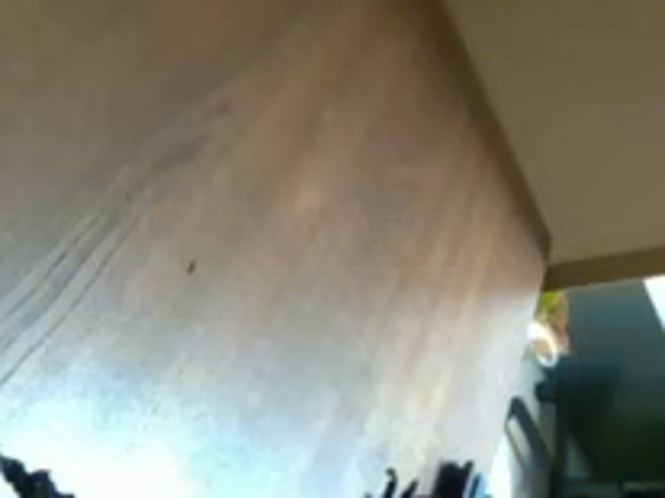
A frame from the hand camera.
Please tell me whether point x=348, y=194 or point x=425, y=107 is farther from the camera.
[A] point x=425, y=107
[B] point x=348, y=194
A
Is distance camera to point x=457, y=355 smaller than 50 cm?
[A] No
[B] Yes
A
Need to know how much deeper point x=528, y=4 is than point x=338, y=223.
[A] 20.2 cm
[B] 7.0 cm
[C] 11.9 cm
[D] 34.4 cm
A
How far does the camera sit from point x=226, y=444?
[A] 55.6 cm
[B] 89.9 cm
[C] 34.4 cm
[D] 145.1 cm
A
Can you measure point x=229, y=252 to point x=425, y=107?
[A] 20.9 cm
[B] 74.2 cm
[C] 48.7 cm
[D] 31.9 cm
D
how far away is point x=229, y=252 from the camera in this shot
[A] 96.9 cm
[B] 59.0 cm
B
